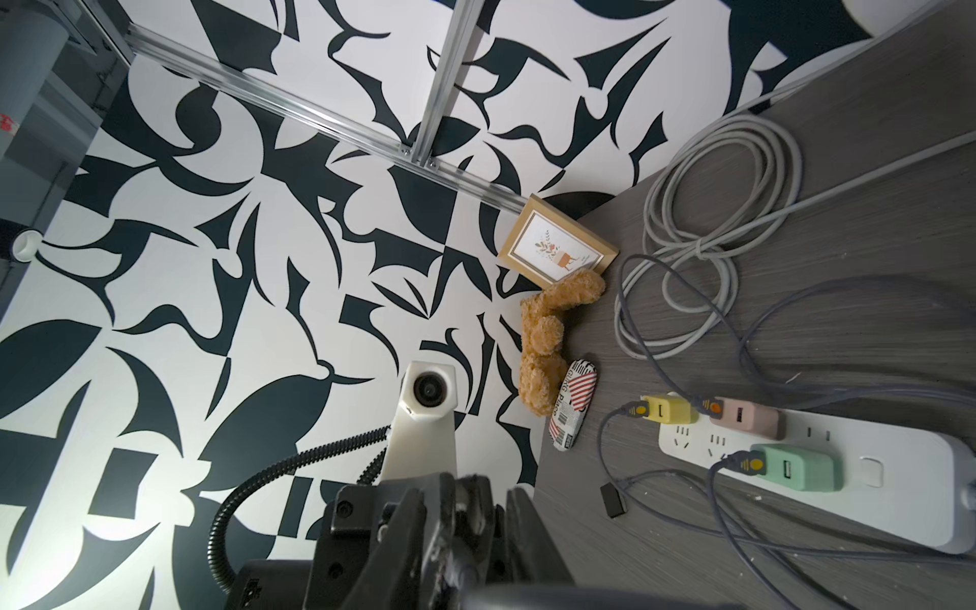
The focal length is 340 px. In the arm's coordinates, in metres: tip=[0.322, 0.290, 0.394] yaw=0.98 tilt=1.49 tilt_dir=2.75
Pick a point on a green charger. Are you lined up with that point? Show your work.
Green charger: pixel (797, 467)
Going straight down, the gripper lands: right of the picture
Error right in the picture ≈ -0.049 m
Error up in the picture ≈ 0.093 m
Picture right, in the arm's axes = (cos(yaw), sin(yaw)) = (cos(0.98), sin(0.98)) = (0.557, 0.830)
Picture up, in the arm's axes = (-sin(yaw), cos(yaw)) = (-0.830, 0.557)
Move = error right × picture right + error up × picture up = -0.049 × (0.557, 0.830) + 0.093 × (-0.830, 0.557) = (-0.104, 0.011) m
Goal = tip + move = (0.322, 0.290) + (-0.104, 0.011) = (0.218, 0.301) m
Distance to move = √((-0.104)² + 0.011²) = 0.105 m
Lined up (within 0.02 m)? 0.105 ≥ 0.02, so no
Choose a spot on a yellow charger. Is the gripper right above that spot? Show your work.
Yellow charger: pixel (669, 409)
Going straight down, the gripper lands: right of the picture
Error right in the picture ≈ -0.122 m
Error up in the picture ≈ 0.189 m
Picture right, in the arm's axes = (cos(yaw), sin(yaw)) = (cos(0.98), sin(0.98)) = (0.557, 0.830)
Picture up, in the arm's axes = (-sin(yaw), cos(yaw)) = (-0.830, 0.557)
Move = error right × picture right + error up × picture up = -0.122 × (0.557, 0.830) + 0.189 × (-0.830, 0.557) = (-0.225, 0.004) m
Goal = tip + move = (0.322, 0.290) + (-0.225, 0.004) = (0.097, 0.294) m
Distance to move = √((-0.225)² + 0.004²) = 0.225 m
Lined up (within 0.02 m)? 0.225 ≥ 0.02, so no
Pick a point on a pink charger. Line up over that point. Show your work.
Pink charger: pixel (745, 418)
Going straight down, the gripper lands: right of the picture
Error right in the picture ≈ -0.061 m
Error up in the picture ≈ 0.141 m
Picture right, in the arm's axes = (cos(yaw), sin(yaw)) = (cos(0.98), sin(0.98)) = (0.557, 0.830)
Picture up, in the arm's axes = (-sin(yaw), cos(yaw)) = (-0.830, 0.557)
Move = error right × picture right + error up × picture up = -0.061 × (0.557, 0.830) + 0.141 × (-0.830, 0.557) = (-0.151, 0.028) m
Goal = tip + move = (0.322, 0.290) + (-0.151, 0.028) = (0.171, 0.318) m
Distance to move = √((-0.151)² + 0.028²) = 0.154 m
Lined up before the move (within 0.02 m)? 0.154 ≥ 0.02, so no
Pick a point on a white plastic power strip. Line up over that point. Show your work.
White plastic power strip: pixel (872, 478)
Going straight down, the gripper lands: right of the picture
Error right in the picture ≈ -0.030 m
Error up in the picture ≈ 0.087 m
Picture right, in the arm's axes = (cos(yaw), sin(yaw)) = (cos(0.98), sin(0.98)) = (0.557, 0.830)
Picture up, in the arm's axes = (-sin(yaw), cos(yaw)) = (-0.830, 0.557)
Move = error right × picture right + error up × picture up = -0.030 × (0.557, 0.830) + 0.087 × (-0.830, 0.557) = (-0.089, 0.024) m
Goal = tip + move = (0.322, 0.290) + (-0.089, 0.024) = (0.233, 0.314) m
Distance to move = √((-0.089)² + 0.024²) = 0.092 m
Lined up before the move (within 0.02 m)? 0.092 ≥ 0.02, so no
